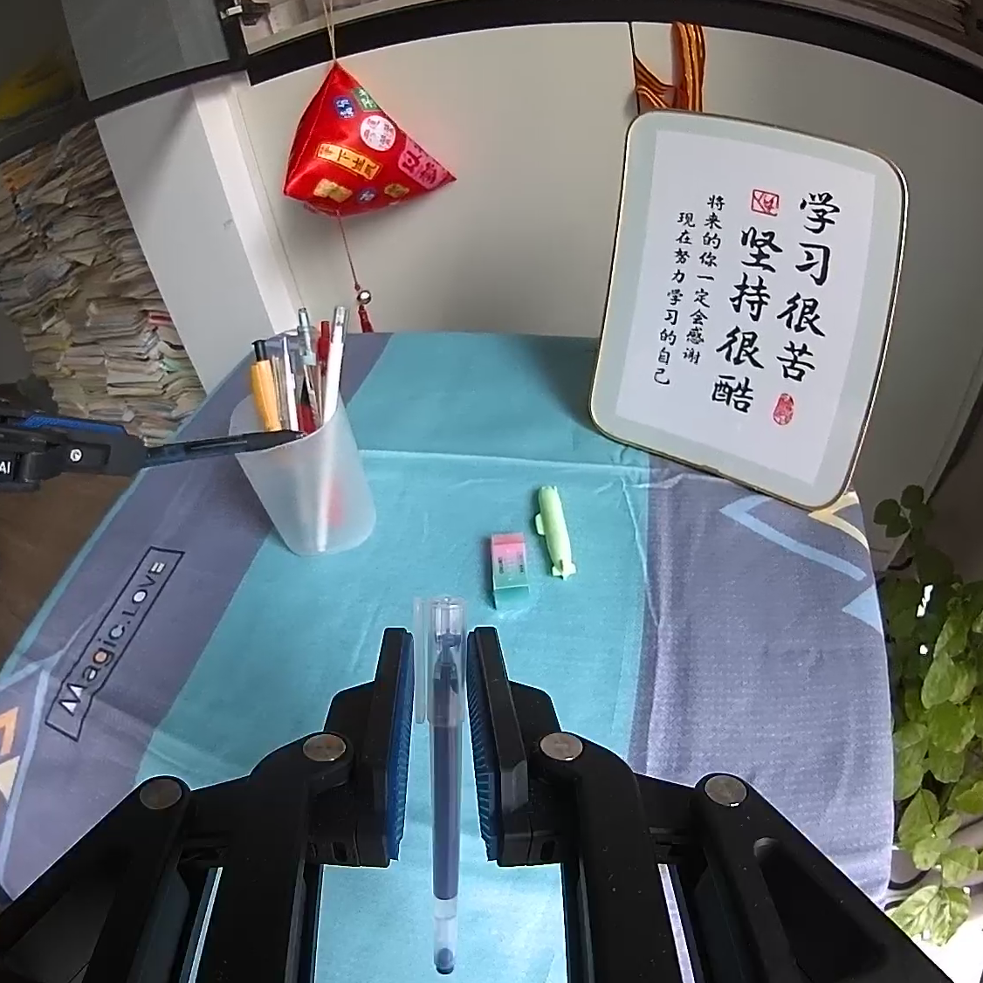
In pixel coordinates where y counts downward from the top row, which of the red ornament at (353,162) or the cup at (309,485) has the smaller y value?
the red ornament
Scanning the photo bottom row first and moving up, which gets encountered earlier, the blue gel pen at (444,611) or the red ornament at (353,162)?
the blue gel pen
